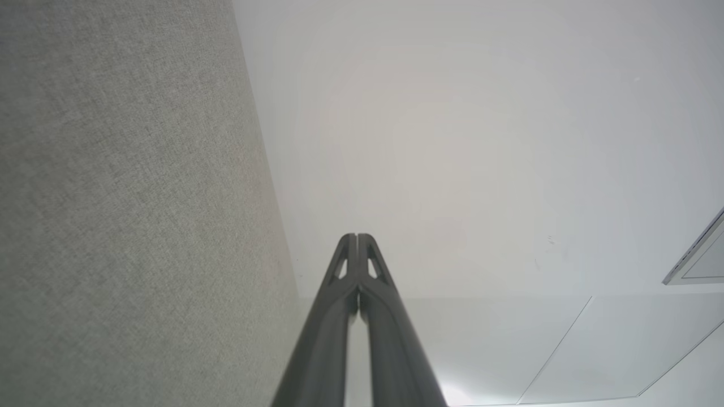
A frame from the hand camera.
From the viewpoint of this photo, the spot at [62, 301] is 4.7 in away.
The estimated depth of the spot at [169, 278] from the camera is 7.3 in.
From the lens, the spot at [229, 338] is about 10.4 in away.
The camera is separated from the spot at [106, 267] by 5.6 in.
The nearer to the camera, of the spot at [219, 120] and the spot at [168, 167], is the spot at [168, 167].
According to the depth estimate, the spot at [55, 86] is 4.5 in from the camera.
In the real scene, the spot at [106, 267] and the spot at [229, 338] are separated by 6.3 in, point to point.
